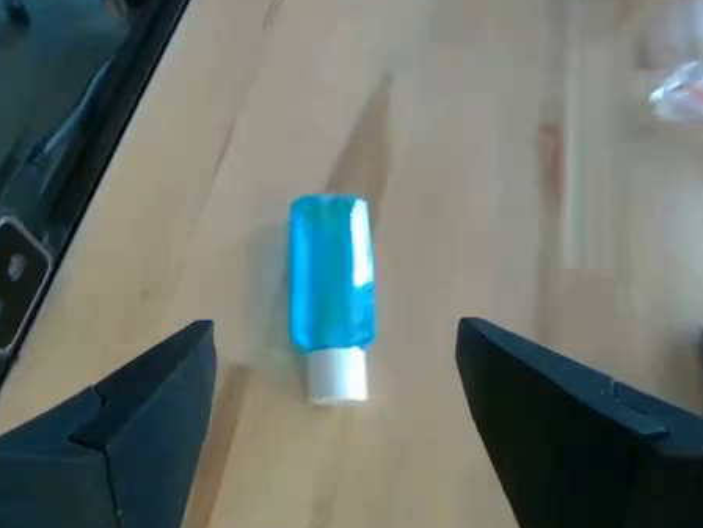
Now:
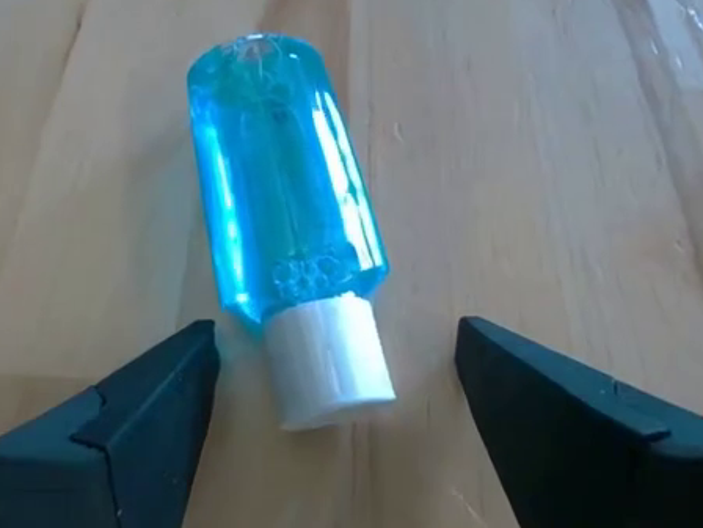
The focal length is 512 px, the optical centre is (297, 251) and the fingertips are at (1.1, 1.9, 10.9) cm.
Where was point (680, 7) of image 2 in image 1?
[579, 220]
